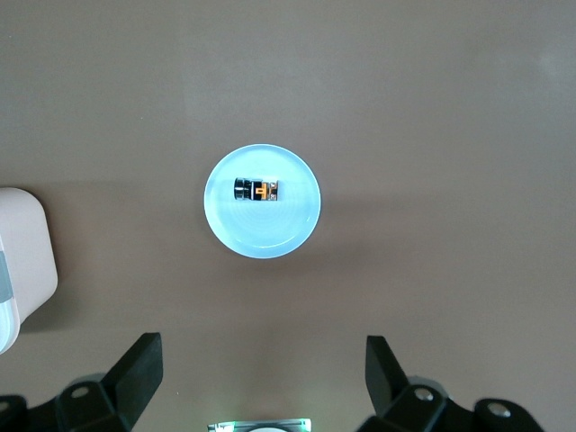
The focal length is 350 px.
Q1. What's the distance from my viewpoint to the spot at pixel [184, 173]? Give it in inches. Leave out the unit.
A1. 21.9

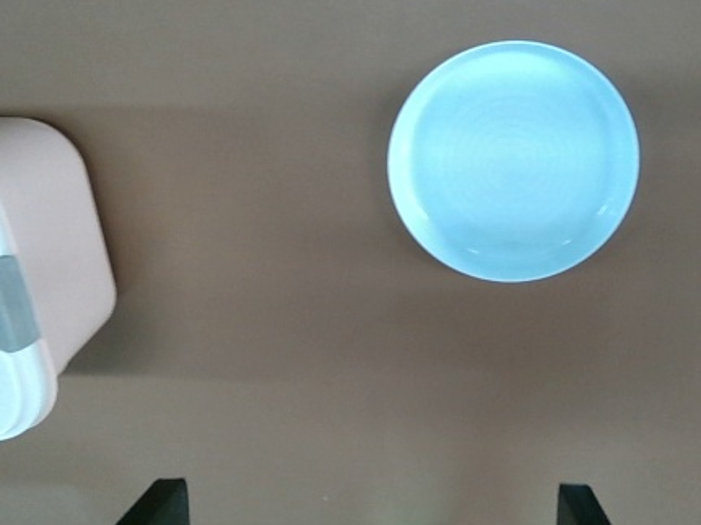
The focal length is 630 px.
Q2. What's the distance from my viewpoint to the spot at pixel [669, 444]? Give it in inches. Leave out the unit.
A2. 21.5

